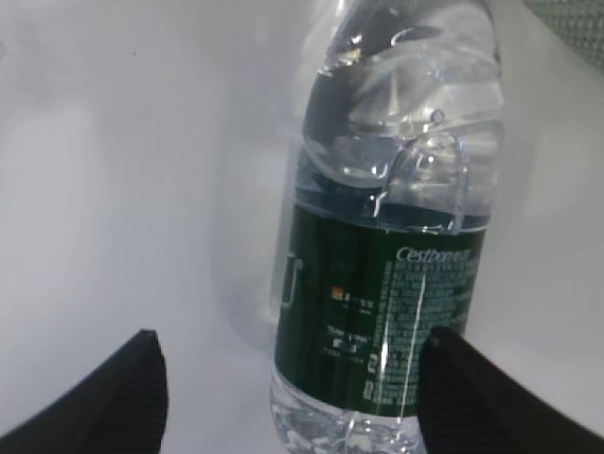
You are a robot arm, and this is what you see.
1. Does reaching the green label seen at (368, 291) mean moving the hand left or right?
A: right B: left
A
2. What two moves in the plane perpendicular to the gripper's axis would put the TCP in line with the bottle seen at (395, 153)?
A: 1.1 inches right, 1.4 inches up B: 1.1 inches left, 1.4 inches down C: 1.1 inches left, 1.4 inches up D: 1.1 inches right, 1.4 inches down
A
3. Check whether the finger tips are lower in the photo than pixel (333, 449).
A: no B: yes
A
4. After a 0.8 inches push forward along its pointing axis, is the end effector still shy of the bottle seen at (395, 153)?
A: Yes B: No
A
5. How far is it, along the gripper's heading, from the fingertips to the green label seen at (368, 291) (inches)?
0.7 inches
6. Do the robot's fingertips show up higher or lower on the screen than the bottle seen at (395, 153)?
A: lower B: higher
A
